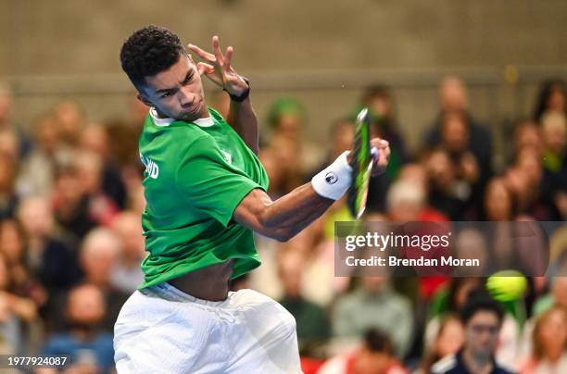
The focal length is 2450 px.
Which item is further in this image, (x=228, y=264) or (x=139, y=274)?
(x=139, y=274)

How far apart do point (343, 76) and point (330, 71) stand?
3.82 ft

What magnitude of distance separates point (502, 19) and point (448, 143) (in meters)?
2.98

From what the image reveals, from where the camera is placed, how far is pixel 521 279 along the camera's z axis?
38.5 ft

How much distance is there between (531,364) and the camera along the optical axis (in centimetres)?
1237

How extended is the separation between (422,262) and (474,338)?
3.50ft

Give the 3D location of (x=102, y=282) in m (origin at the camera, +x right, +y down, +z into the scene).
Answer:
(-1.17, 0.62, 15.77)

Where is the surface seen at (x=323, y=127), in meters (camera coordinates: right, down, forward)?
(0.33, -0.49, 20.27)

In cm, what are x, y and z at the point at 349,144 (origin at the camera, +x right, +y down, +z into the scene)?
(48, -30, 1761)

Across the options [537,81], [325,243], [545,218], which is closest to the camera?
[545,218]

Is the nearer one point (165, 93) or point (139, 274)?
point (165, 93)

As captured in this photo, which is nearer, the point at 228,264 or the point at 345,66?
the point at 228,264

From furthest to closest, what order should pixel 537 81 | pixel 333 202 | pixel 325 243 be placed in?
pixel 537 81 → pixel 325 243 → pixel 333 202

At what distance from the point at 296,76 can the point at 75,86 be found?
195cm

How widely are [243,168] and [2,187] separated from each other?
9227 millimetres

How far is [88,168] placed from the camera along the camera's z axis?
18.8 metres

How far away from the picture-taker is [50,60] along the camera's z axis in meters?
23.2

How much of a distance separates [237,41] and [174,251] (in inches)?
536

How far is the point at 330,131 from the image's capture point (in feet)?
65.9

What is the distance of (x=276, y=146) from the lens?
18625 millimetres

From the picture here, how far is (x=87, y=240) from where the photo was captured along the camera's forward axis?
16766 mm

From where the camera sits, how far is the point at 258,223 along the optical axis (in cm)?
860

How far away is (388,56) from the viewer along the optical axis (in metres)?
22.4
